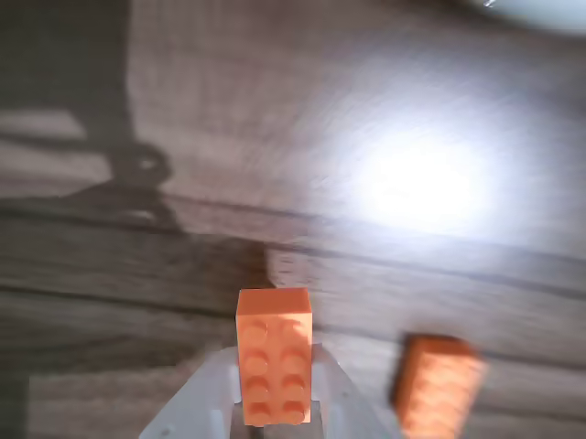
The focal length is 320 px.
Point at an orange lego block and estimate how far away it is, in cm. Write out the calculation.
Position in the image: (273, 317)
Opposite edges: (239, 357), (310, 357)
Size in the image = 310 - 239 = 71 px
Physical size ~ 1.9 cm
Distance = focal length * physical size / size in the image = 320 * 1.9 / 71 = 8.6 cm
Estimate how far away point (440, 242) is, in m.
0.092
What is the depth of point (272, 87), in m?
0.077
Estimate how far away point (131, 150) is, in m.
0.080
